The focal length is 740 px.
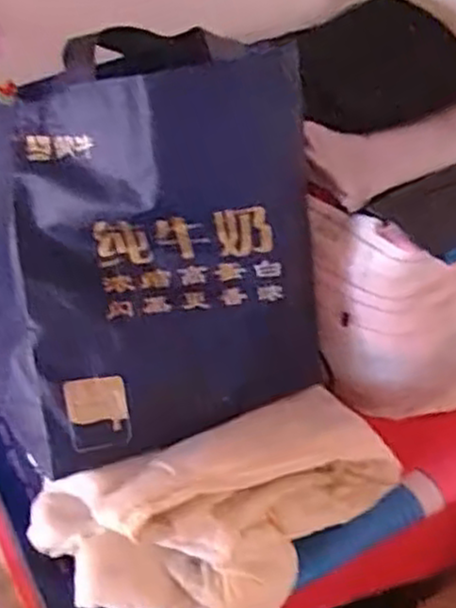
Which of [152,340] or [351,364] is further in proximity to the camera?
[351,364]

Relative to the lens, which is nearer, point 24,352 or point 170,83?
point 170,83

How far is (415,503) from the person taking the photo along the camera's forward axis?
669 millimetres

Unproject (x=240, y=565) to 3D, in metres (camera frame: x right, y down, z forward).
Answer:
(0.010, 0.209, 0.577)

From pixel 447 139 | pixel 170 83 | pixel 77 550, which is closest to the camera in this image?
pixel 170 83

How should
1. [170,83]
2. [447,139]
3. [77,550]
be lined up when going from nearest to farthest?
[170,83] < [77,550] < [447,139]

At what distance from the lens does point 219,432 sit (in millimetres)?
634

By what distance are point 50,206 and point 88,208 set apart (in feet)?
0.101

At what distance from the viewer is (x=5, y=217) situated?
23.82 inches

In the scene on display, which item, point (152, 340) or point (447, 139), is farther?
point (447, 139)

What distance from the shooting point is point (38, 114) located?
23.26 inches

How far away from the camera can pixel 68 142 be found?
0.580 metres

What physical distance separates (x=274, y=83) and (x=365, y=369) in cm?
29.1

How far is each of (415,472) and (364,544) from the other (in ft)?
0.279

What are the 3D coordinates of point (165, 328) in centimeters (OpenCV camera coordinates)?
(-5.0, 2.1, 59.7)

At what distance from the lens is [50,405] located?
60.2 cm

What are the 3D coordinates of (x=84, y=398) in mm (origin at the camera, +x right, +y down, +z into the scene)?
(-116, 77, 600)

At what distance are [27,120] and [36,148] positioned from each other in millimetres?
23

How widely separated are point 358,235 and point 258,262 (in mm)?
86

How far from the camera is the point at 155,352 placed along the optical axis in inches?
23.79

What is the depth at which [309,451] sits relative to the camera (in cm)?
60.2

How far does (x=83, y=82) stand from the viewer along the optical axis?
0.565 metres

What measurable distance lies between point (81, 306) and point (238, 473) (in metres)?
0.181
